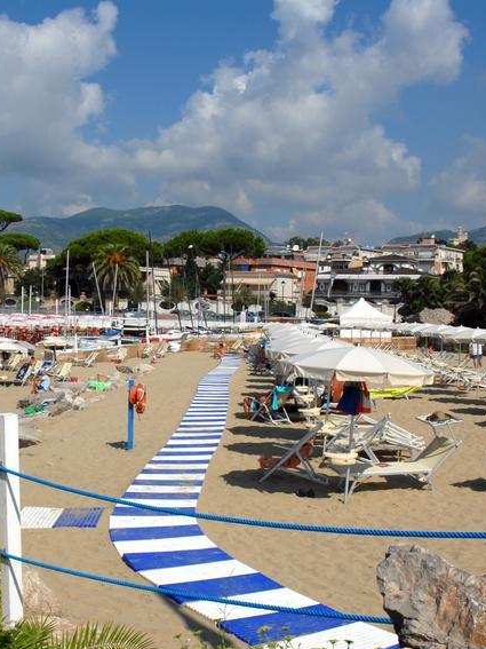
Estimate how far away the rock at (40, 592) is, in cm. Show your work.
Edge pixels: (27, 566), (27, 616)
True size: about 30.1 cm
Size in pixels = 616 - 566 = 50 px
Focal length: about 800 px
Distance from the camera = focal length * true size / size in pixels = 800 * 30.1 / 50 = 481.6 cm
